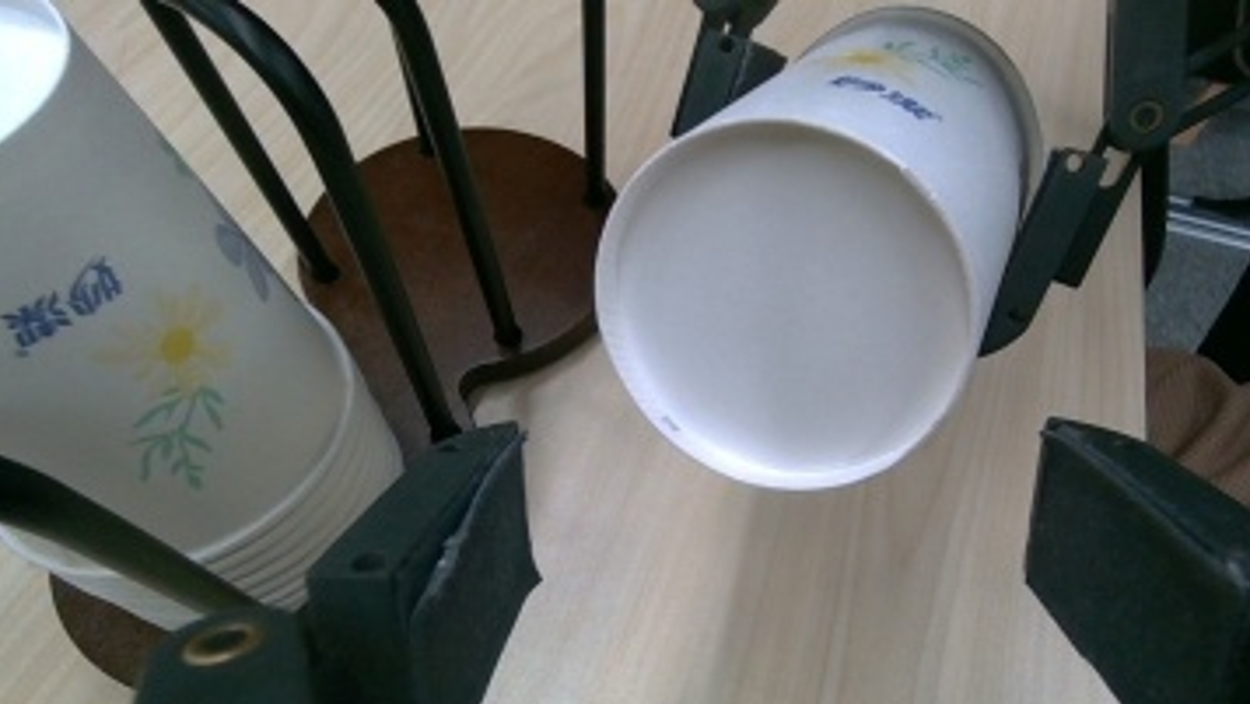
1. Let's figure out how wide the white paper cup seen at 814,229 is. (Unit: cm) Roughly is fine.
5 cm.
